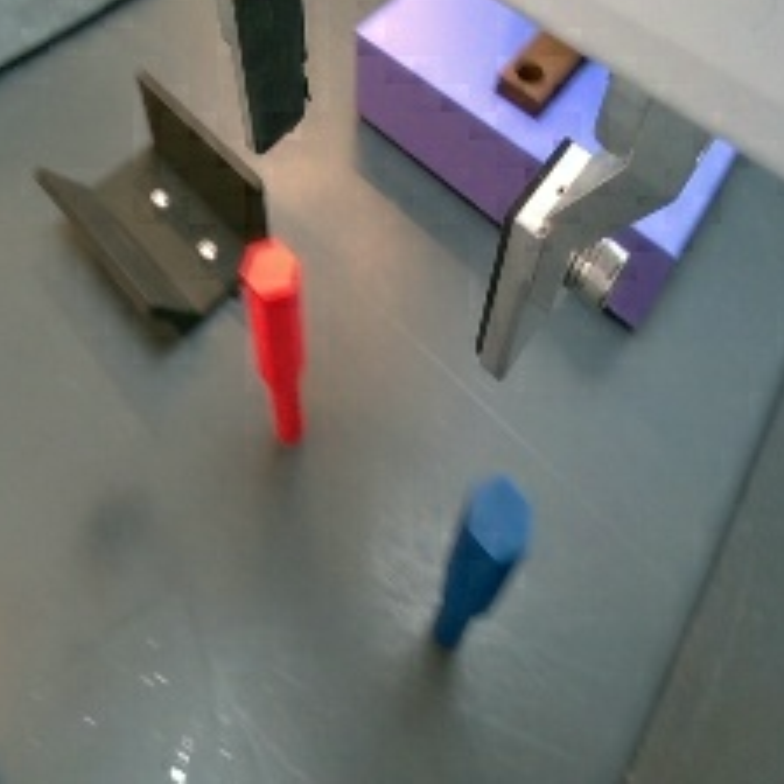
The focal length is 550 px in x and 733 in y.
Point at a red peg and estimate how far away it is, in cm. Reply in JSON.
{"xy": [271, 274], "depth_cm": 21.9}
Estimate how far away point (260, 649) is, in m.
0.250
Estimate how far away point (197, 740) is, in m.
0.233
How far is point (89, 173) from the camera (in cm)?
39.1
